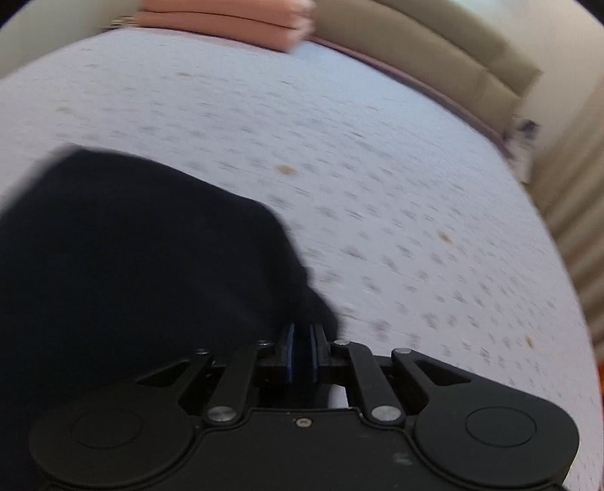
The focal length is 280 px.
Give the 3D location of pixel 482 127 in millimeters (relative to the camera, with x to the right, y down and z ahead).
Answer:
(936, -740, 1146)

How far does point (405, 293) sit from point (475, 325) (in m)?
0.103

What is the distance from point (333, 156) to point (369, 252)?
16.1 centimetres

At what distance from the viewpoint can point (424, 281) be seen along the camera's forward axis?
0.275 meters

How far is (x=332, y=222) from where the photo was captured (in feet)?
0.902

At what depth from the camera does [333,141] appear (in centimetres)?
38.4

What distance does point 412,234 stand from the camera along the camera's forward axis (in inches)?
12.47

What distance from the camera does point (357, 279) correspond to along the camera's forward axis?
0.797 ft

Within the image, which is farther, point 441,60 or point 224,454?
point 441,60

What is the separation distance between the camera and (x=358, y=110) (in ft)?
1.697

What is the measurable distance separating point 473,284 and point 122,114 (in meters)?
0.502

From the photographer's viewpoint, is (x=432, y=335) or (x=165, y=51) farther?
(x=165, y=51)

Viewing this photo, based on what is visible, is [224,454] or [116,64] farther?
[116,64]

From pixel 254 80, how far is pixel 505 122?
1506 millimetres

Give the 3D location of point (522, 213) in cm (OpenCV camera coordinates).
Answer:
(61.9, -15.2, 61.9)

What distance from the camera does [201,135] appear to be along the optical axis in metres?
0.286

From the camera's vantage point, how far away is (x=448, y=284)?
28.9 cm

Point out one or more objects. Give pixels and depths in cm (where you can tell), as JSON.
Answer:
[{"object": "bedspread", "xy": [377, 188], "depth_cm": 34.6}, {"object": "dark garment", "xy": [132, 257]}, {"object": "beige headboard", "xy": [453, 56], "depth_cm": 97.1}]
